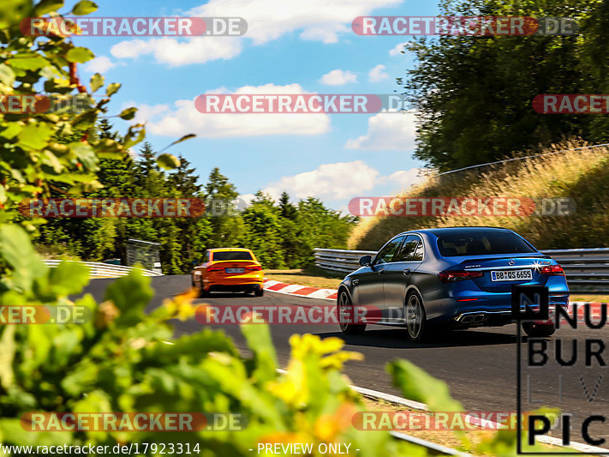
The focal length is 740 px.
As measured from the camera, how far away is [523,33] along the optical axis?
3185cm

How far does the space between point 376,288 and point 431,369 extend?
11.8 ft

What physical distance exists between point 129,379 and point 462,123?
112ft

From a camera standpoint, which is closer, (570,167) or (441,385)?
(441,385)

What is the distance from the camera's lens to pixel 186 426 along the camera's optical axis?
4.69 feet

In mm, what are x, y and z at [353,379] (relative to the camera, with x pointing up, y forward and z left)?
(-1678, 8211, -544)

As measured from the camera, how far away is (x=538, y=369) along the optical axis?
7826 millimetres

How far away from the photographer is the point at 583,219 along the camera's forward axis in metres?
21.3

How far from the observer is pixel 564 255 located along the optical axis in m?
17.7

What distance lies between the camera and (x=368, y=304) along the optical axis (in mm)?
12094

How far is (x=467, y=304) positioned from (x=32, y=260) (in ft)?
28.0

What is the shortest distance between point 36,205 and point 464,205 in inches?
1062

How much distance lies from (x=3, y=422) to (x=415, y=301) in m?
9.40

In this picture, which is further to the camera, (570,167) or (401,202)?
(401,202)

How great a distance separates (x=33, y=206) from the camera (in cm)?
286

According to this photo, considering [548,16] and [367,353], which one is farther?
[548,16]

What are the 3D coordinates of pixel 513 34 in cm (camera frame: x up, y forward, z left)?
(846, 3226, -914)

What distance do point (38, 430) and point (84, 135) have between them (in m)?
1.57

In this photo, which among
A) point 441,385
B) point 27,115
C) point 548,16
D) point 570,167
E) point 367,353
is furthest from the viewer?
point 548,16

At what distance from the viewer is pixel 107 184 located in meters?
65.3

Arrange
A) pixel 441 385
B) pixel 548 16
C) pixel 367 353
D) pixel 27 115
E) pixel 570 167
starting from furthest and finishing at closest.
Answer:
pixel 548 16
pixel 570 167
pixel 367 353
pixel 27 115
pixel 441 385

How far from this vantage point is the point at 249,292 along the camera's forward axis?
23.6 meters

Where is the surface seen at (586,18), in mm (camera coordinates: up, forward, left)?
(7450, 26193, -10006)
